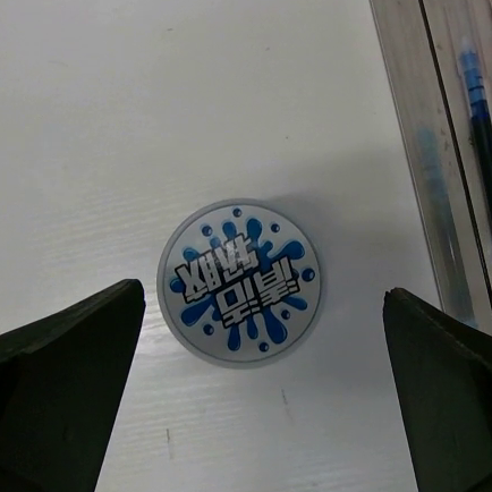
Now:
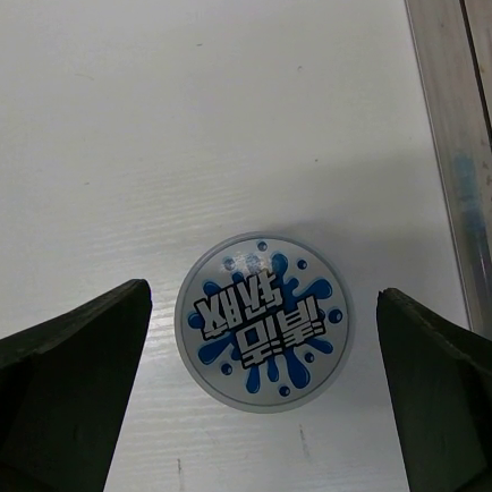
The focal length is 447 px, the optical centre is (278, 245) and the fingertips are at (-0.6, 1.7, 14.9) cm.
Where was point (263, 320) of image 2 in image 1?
[241, 281]
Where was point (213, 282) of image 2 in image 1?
[192, 249]
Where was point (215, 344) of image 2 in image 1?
[197, 306]
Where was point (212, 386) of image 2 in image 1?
[195, 345]
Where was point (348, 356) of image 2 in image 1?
[322, 311]
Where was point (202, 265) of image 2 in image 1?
[181, 233]
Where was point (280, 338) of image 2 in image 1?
[257, 298]
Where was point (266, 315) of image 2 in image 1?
[244, 277]
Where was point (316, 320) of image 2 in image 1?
[291, 279]
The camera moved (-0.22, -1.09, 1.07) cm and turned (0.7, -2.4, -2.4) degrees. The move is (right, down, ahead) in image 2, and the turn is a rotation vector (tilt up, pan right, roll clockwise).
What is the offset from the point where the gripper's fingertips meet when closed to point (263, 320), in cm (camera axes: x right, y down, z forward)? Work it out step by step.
Match in image 1: (241, 281)
Lens distortion: small
With the camera's turn undone = (241, 281) rotated by (-0.7, 2.4, 2.4) degrees = (258, 285)
Disparity in y = 285 − 320 = -35 px
Pixels from centre = 285 − 245 = 40 px
Depth = (focal length × move down − pixels from centre × move ahead) / disparity = (447 × (-1.09) − 40 × 1.07) / (-35) = (-487.23 − 42.8) / (-35) = -530.03 / (-35) = 15.1 cm
Right of the camera = (x − centre x) × depth / focal length = (263 − 278) × 15.1 / 447 = -0.5 cm
Down from the camera = (y − centre y) × depth / focal length = (320 − 245) × 15.1 / 447 = 2.5 cm
Offset = (right, down, depth) − fingertips = (-0.5, 2.5, 15.1) − (-0.6, 1.7, 14.9) = (0.1, 0.8, 0.2) cm
Between the fingers? yes
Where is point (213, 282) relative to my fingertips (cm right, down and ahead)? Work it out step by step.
Match in image 1: (192, 249)
Lens distortion: small
With the camera's turn undone = (192, 249) rotated by (-0.7, 2.4, 2.4) degrees = (211, 251)
Disparity in y = 251 − 282 = -31 px
Pixels from centre = 251 − 245 = 6 px
Depth = (focal length × move down − pixels from centre × move ahead) / disparity = (447 × (-1.09) − 6 × 1.07) / (-31) = (-487.23 − 6.42) / (-31) = -493.65 / (-31) = 15.9 cm
Right of the camera = (x − centre x) × depth / focal length = (213 − 278) × 15.9 / 447 = -2.3 cm
Down from the camera = (y − centre y) × depth / focal length = (282 − 245) × 15.9 / 447 = 1.3 cm
Offset = (right, down, depth) − fingertips = (-2.3, 1.3, 15.9) − (-0.6, 1.7, 14.9) = (-1.7, -0.4, 1.0) cm
Between the fingers? maybe
